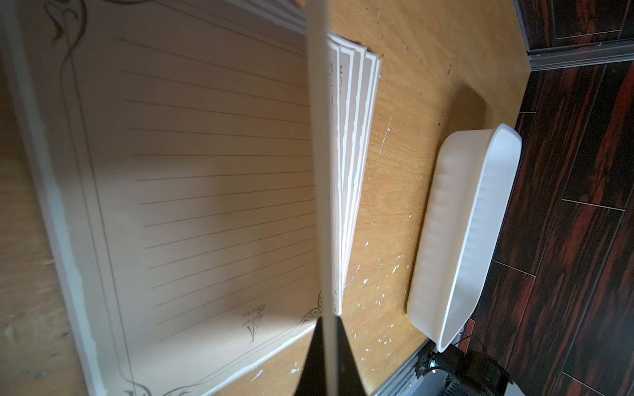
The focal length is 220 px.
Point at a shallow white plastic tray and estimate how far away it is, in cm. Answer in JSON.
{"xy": [478, 155], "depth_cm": 29.1}
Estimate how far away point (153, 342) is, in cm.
13.5
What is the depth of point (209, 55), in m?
0.121
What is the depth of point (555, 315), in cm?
62.8
